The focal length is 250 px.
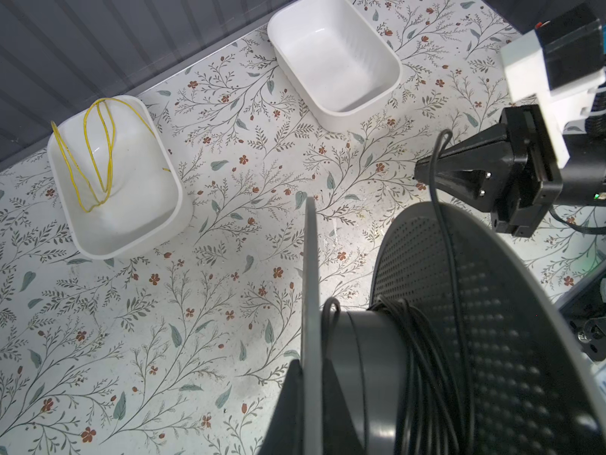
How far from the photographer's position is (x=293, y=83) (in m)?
0.470

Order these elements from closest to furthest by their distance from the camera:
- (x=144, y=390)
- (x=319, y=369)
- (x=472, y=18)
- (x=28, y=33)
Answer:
(x=319, y=369) < (x=144, y=390) < (x=28, y=33) < (x=472, y=18)

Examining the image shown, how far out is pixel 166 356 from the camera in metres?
0.382

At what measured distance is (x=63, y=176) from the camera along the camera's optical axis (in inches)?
15.96

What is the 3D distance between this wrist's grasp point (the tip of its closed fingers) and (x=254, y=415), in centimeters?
33.2

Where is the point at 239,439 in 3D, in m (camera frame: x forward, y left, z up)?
(0.349, 0.086, -0.269)

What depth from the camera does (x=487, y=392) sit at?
0.088 m

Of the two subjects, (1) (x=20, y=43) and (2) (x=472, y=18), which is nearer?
(1) (x=20, y=43)

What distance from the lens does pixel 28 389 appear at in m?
0.379

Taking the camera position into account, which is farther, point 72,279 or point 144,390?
point 72,279

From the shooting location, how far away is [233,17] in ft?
1.797

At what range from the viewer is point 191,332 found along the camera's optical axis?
38.9 cm

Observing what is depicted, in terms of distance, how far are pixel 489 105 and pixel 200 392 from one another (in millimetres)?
661

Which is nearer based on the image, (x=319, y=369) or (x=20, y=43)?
(x=319, y=369)

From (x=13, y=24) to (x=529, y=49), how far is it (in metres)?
0.634

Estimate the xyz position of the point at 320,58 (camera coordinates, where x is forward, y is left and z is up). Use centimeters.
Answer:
(50.9, -3.5, 31.5)

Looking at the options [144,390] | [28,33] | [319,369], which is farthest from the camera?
[28,33]

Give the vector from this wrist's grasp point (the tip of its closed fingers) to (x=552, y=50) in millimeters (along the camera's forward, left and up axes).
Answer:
(56, -149, 151)

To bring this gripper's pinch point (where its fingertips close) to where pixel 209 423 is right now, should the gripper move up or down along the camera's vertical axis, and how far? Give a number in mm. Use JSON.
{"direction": "down", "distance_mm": 202}

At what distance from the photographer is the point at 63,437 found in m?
0.361

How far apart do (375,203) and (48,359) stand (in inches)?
21.64

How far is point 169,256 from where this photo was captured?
42.2 centimetres

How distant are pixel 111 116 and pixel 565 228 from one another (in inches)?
30.32

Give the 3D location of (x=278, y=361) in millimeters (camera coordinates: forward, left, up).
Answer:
(372, 36, -181)

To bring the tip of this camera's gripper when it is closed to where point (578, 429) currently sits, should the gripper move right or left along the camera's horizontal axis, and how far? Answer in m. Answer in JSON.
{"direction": "right", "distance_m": 0.063}

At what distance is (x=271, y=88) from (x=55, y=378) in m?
0.562

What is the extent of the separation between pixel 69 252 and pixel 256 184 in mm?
324
